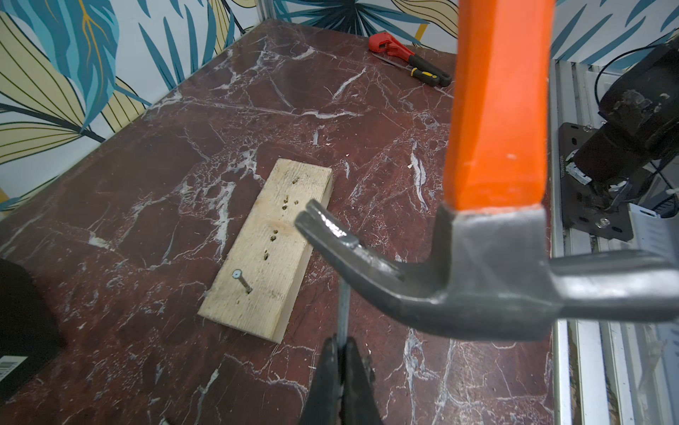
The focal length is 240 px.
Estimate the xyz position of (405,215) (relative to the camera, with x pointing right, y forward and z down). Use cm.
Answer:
(9.1, 32.8, 0.5)

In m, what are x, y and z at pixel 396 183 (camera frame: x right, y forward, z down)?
(0.086, 0.356, -0.038)

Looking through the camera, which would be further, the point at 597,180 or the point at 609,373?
the point at 597,180

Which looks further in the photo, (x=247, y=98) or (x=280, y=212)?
(x=247, y=98)

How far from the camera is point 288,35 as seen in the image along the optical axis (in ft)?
1.998

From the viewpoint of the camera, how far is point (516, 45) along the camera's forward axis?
5.2 cm

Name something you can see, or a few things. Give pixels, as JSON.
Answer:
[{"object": "held nail", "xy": [343, 309]}]

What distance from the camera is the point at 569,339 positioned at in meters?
0.246

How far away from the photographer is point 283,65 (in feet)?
1.755

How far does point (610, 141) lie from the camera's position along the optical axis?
0.947 feet

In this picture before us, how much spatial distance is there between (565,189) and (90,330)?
24.21 inches

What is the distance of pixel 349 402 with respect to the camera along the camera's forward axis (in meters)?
0.064

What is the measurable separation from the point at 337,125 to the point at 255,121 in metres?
0.150

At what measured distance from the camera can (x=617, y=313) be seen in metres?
0.066

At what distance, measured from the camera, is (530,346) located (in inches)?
9.61

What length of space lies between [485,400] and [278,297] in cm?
21.5

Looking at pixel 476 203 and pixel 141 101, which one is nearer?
pixel 476 203

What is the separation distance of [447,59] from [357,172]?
375 millimetres
